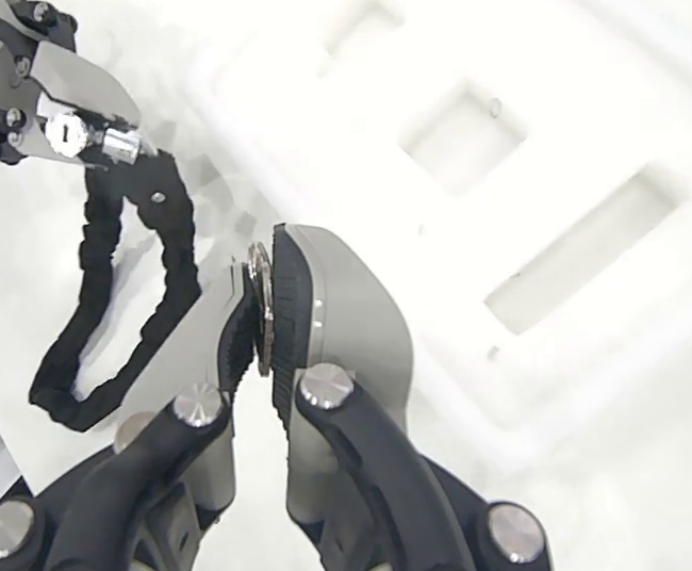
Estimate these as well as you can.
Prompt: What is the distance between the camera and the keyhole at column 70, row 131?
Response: Approximately 0.230 m

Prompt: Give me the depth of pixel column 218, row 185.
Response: Approximately 0.358 m

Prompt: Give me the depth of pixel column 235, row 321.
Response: Approximately 0.106 m

